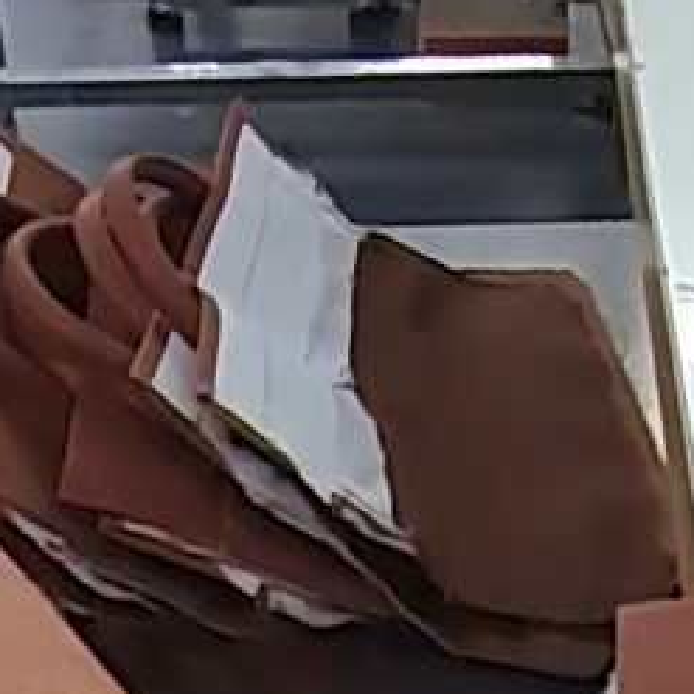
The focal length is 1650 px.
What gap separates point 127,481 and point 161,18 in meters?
1.929

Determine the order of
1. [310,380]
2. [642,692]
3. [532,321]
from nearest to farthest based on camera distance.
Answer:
[642,692] < [310,380] < [532,321]

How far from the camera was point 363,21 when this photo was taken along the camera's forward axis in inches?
94.02

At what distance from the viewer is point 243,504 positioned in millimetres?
627

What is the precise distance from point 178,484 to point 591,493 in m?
0.184

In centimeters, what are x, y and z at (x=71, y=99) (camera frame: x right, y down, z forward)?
(-27.8, -24.9, 164.1)

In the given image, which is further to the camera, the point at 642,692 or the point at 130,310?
the point at 130,310

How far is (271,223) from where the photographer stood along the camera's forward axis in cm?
77.7

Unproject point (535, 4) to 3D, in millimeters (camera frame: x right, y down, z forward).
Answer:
(246, -447, 2125)

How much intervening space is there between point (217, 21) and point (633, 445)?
6.139 feet

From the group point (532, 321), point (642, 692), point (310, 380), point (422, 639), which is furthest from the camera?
point (532, 321)

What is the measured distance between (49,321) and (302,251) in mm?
158

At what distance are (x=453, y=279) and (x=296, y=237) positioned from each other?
10.8cm

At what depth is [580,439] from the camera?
2.424 feet

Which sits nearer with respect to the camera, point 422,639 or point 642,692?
point 642,692

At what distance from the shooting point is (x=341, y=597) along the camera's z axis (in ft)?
2.092

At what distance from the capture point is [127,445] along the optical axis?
0.638 metres

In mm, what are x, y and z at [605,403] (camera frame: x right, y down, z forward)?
(118, 25, 763)

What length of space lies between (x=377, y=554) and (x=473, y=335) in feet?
0.693

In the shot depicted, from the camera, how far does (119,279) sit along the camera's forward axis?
673 mm

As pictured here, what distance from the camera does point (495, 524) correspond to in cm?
72.5

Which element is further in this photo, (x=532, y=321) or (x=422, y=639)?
(x=532, y=321)

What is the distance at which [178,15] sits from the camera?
8.050ft
